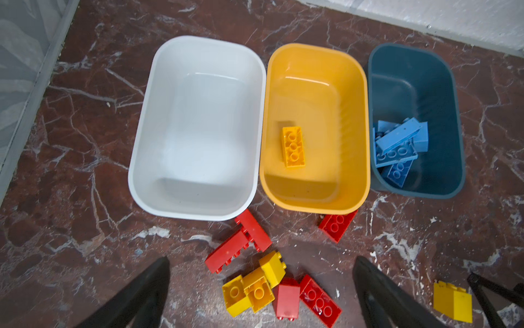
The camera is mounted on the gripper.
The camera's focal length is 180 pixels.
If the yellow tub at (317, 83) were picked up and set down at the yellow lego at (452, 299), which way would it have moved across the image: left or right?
right

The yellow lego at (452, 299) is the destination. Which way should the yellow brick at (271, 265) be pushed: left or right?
right

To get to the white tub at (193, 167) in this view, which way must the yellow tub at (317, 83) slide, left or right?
left

